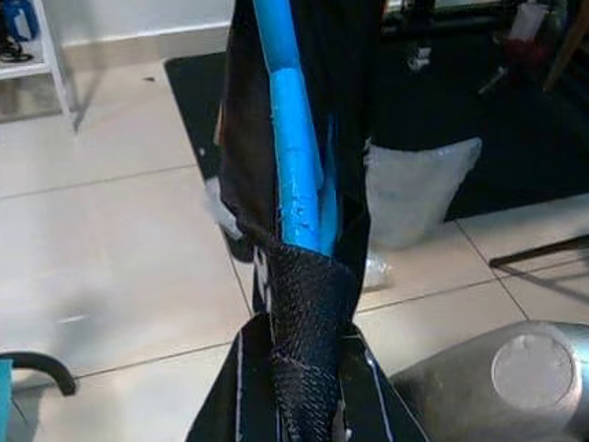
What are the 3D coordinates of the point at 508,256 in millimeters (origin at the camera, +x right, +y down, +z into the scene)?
(456, 77, 1224)

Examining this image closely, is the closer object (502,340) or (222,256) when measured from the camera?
(502,340)

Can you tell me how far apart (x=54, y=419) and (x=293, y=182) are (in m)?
0.982

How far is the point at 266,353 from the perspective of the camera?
8.5 cm

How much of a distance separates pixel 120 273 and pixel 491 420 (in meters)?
0.898

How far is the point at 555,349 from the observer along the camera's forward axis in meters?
0.348

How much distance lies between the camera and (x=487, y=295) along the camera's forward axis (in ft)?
3.869

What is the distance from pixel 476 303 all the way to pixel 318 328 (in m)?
1.151

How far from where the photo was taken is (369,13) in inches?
6.03

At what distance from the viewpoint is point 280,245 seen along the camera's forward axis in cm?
8.9

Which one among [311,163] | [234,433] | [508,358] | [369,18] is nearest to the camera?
[234,433]

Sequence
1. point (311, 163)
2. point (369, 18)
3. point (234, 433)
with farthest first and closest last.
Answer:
point (369, 18)
point (311, 163)
point (234, 433)

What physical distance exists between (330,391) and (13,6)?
1.522 m

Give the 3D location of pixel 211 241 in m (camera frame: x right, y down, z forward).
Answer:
(-0.187, 0.045, 1.223)

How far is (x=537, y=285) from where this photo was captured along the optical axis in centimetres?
122.2

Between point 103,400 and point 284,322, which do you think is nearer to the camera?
point 284,322

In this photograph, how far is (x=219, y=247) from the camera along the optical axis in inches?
47.93

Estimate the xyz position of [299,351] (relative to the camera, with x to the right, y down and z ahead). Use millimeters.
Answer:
(1, 19, 80)

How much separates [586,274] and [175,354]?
0.904 meters

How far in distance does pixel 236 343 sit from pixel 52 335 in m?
1.036

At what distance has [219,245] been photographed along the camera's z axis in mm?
1218

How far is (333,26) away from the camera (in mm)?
144

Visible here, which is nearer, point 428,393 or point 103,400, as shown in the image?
point 428,393
